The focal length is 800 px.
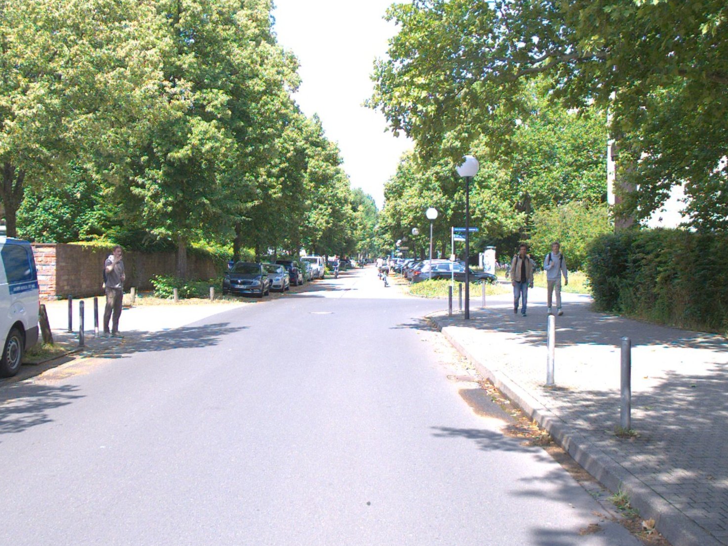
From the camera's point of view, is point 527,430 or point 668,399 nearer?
point 527,430

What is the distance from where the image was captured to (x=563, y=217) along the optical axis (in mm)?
58501

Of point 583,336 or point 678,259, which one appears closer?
point 583,336

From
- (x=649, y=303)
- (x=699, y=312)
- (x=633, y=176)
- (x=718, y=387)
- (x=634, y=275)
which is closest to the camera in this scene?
(x=718, y=387)

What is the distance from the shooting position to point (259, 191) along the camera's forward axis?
3809 cm

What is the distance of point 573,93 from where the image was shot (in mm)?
17631

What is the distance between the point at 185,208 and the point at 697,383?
24.1m

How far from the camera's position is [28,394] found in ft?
31.6

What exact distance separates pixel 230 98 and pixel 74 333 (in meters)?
17.8

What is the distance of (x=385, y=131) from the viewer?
1643 centimetres

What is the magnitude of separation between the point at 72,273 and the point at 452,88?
19.4 metres

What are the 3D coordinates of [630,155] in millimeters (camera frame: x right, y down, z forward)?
(9102, -3836, 27772)

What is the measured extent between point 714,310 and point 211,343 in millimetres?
10753

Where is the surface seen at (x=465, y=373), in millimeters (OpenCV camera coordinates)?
(1461, 1382, 11626)

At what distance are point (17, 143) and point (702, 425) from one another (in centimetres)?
967

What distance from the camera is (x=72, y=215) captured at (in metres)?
40.0

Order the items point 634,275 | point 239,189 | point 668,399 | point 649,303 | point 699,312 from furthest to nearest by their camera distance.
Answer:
point 239,189
point 634,275
point 649,303
point 699,312
point 668,399

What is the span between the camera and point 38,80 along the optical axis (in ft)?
42.6

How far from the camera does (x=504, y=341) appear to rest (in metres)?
14.5

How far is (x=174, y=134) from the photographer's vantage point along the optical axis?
30837 mm

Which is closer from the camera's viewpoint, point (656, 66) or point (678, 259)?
point (656, 66)

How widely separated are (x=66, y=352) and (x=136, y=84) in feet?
15.8

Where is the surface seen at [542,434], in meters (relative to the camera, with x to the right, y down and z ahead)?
(1.65, 1.43, 7.50)
